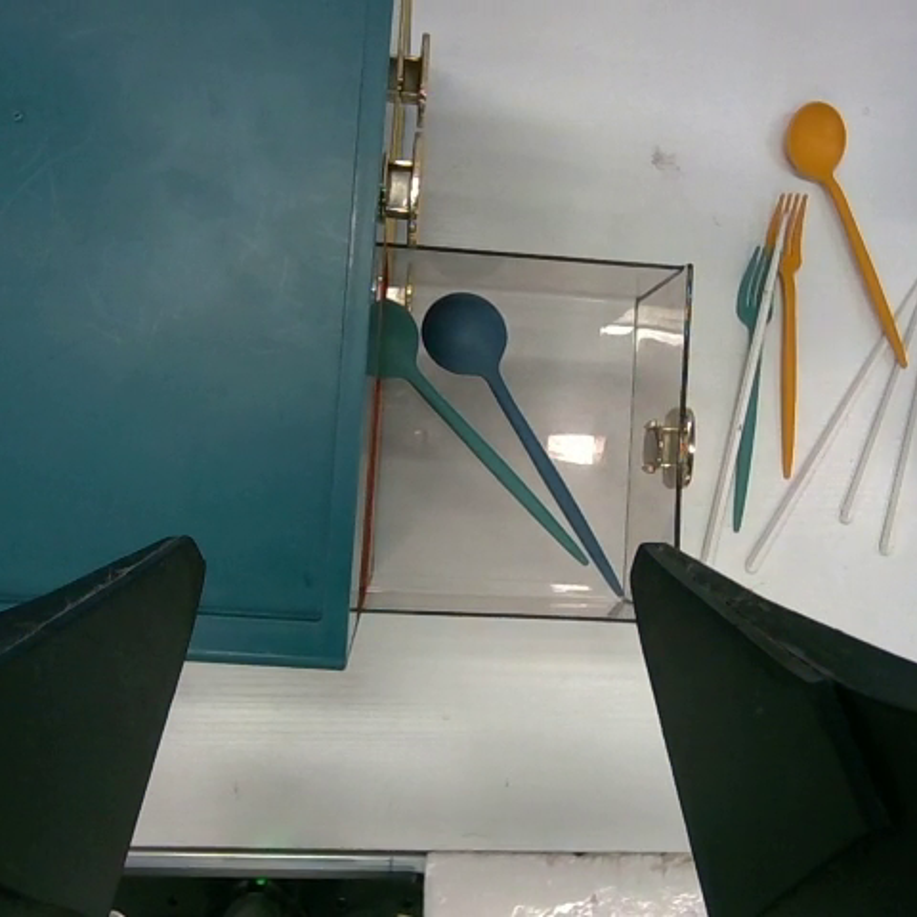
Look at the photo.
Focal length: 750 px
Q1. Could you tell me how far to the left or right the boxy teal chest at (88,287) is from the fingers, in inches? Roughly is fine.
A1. From here, 4 in to the left.

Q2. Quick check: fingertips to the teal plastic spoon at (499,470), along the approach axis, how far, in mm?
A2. Roughly 164 mm.

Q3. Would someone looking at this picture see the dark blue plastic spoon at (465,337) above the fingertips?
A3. Yes.

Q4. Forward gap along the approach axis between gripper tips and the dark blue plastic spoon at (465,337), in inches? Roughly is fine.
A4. Around 8 in to go.

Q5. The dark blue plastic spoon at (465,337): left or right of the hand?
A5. I'd say right.

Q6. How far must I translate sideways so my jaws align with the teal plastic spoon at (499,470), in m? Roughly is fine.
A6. Estimate: 0.03 m to the right.

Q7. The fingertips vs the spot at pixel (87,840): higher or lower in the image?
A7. The fingertips are higher in the image.

